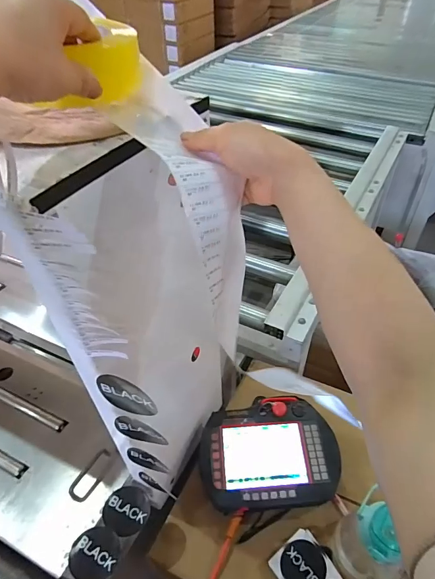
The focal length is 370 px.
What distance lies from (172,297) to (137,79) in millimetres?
239

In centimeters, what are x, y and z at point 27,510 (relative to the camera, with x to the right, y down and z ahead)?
(-32.2, 37.7, 61.2)

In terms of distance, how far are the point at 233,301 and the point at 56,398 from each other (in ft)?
1.827

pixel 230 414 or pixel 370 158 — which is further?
pixel 370 158

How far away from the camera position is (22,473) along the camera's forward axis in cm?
66.1

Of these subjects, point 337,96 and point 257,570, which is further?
point 337,96

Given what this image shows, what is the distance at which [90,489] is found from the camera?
2.048ft

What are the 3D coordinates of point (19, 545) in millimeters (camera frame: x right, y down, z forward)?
(-315, 409, 570)

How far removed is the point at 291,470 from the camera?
71.3cm

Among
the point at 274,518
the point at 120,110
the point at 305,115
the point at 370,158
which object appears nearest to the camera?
the point at 120,110

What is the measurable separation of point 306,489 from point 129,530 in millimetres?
330

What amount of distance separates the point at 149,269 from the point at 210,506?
1.780 feet

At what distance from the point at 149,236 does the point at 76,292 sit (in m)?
0.124

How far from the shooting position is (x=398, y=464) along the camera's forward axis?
0.207 meters

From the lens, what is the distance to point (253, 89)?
2623mm

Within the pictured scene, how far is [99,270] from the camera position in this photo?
0.380m

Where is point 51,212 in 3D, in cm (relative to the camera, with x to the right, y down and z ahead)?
(-12.8, -5.8, 30.3)

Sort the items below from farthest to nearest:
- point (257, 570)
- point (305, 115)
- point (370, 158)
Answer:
point (305, 115), point (370, 158), point (257, 570)

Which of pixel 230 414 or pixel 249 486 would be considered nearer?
pixel 249 486

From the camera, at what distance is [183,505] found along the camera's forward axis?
0.742 m

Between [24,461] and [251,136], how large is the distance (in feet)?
2.258

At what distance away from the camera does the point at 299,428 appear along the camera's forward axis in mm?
757

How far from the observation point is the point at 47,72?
267 mm
